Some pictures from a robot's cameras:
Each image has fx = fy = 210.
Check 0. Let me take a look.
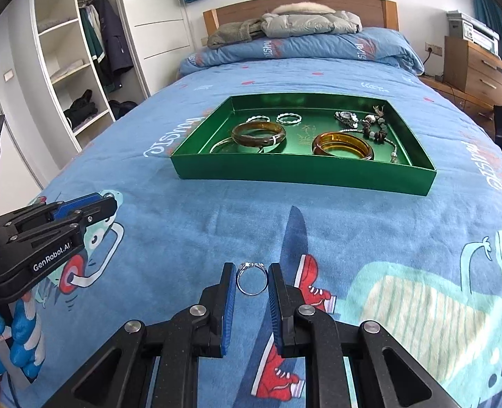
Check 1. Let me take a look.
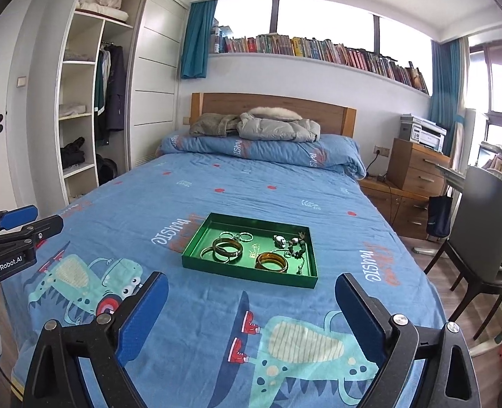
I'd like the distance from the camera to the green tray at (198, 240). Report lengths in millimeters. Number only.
547
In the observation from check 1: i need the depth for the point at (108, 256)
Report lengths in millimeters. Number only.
453
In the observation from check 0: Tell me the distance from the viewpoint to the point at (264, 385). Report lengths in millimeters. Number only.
100
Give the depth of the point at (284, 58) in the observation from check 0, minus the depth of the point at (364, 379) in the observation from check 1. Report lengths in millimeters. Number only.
809
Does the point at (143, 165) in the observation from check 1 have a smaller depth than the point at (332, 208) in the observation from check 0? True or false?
False
